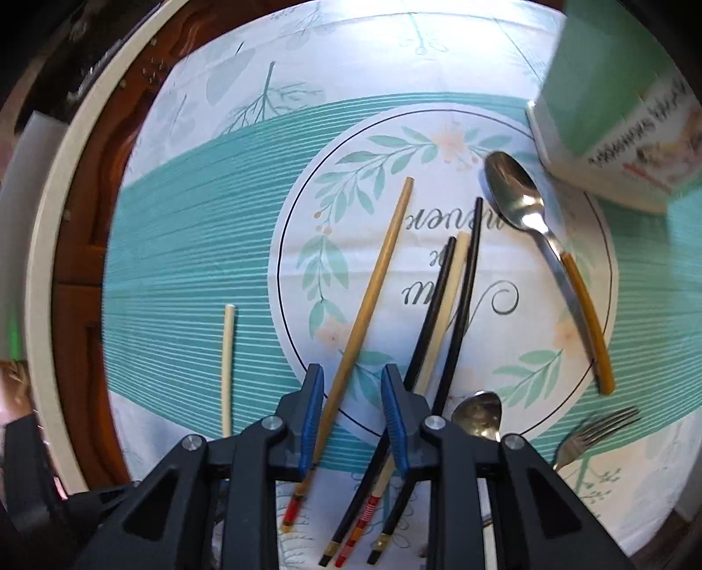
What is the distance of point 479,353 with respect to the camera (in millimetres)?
121

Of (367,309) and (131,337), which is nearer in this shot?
(367,309)

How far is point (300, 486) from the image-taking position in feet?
0.45

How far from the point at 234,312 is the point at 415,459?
131mm

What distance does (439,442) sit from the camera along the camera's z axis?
7.2 centimetres

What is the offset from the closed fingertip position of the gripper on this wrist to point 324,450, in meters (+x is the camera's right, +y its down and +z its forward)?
(-0.017, 0.048, 0.008)

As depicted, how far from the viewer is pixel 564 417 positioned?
0.10 m

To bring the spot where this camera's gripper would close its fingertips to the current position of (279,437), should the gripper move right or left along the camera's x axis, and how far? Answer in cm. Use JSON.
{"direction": "left", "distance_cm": 2.4}

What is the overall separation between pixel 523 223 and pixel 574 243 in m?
0.04

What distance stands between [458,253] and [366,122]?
0.10 metres

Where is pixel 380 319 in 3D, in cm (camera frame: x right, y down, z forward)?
(1.4, 0.8, 13.4)

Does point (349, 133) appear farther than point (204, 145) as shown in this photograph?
No

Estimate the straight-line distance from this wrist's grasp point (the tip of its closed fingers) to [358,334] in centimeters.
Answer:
2.1

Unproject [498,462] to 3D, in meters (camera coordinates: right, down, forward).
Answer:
(0.045, 0.050, 0.064)

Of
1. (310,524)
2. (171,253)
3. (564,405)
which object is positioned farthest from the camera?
(171,253)

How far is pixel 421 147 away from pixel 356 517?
0.22 metres

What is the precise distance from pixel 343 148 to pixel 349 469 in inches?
7.44

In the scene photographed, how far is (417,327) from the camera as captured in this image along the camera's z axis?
0.13 meters

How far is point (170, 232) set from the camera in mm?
178

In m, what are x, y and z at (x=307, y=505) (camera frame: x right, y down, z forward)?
(-0.029, 0.132, 0.138)

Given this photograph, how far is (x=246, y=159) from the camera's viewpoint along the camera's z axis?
0.16 m

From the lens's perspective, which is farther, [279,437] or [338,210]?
[338,210]

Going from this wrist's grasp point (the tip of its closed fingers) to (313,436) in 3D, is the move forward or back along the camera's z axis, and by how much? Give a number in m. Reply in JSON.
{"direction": "back", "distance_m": 0.046}

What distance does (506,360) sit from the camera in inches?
4.61

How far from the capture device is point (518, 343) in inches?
4.56

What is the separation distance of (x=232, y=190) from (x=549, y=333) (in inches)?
8.44

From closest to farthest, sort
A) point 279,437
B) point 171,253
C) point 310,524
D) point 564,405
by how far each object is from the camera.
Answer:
point 279,437 → point 564,405 → point 310,524 → point 171,253
